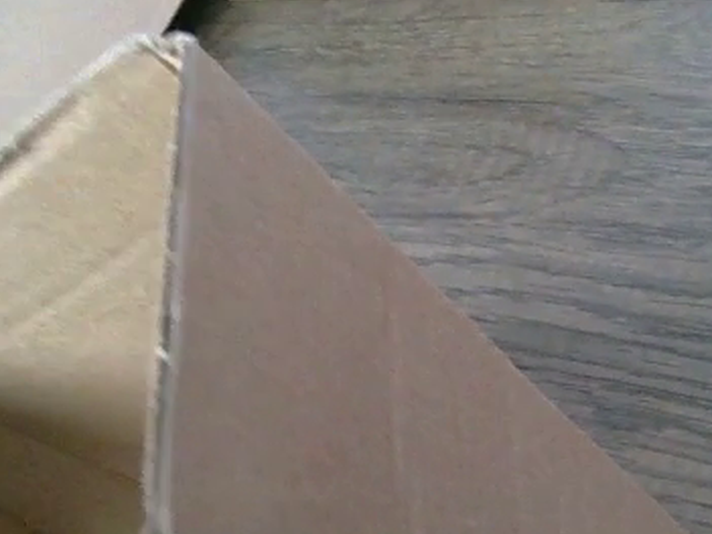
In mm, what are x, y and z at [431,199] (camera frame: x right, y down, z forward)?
(28, -24, 292)

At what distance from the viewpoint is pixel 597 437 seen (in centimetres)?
21.7

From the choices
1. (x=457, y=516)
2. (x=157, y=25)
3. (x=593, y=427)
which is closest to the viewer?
(x=457, y=516)

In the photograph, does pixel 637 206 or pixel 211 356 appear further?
pixel 637 206

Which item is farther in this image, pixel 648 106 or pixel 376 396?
pixel 648 106

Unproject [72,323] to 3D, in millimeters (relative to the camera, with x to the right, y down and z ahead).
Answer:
(-39, 8, 114)

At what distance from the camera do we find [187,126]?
76 mm

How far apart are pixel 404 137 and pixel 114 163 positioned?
23.1 cm

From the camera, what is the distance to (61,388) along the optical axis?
124 mm

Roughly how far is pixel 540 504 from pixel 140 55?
0.074 meters

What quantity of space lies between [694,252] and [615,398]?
0.162 ft

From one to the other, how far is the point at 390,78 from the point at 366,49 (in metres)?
0.025

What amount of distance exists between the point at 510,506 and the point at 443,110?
0.231 metres

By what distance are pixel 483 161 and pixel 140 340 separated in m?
0.192

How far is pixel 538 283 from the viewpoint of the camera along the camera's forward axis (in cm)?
25.1

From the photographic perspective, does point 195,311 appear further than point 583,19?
No

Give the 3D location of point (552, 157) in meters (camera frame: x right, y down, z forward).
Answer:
(0.068, -0.037, 0.270)

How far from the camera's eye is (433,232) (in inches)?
11.22

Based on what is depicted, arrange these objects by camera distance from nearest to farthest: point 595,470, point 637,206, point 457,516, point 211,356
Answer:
1. point 211,356
2. point 457,516
3. point 595,470
4. point 637,206

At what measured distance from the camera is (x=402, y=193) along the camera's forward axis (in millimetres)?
301

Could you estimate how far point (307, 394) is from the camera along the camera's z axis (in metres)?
0.074

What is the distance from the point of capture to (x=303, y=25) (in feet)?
1.264

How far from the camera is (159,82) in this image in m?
0.085
